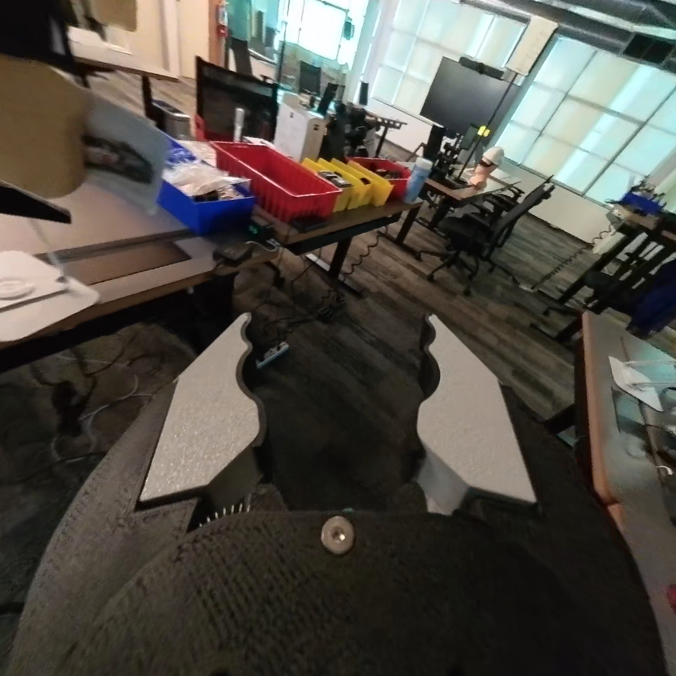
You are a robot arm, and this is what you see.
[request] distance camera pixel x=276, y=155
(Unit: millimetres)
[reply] 1158
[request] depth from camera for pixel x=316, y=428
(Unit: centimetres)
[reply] 134
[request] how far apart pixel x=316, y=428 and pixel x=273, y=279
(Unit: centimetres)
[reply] 114
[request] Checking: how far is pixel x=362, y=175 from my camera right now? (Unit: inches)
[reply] 53
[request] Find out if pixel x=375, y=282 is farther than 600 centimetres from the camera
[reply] no
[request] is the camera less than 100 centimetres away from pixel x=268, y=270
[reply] no
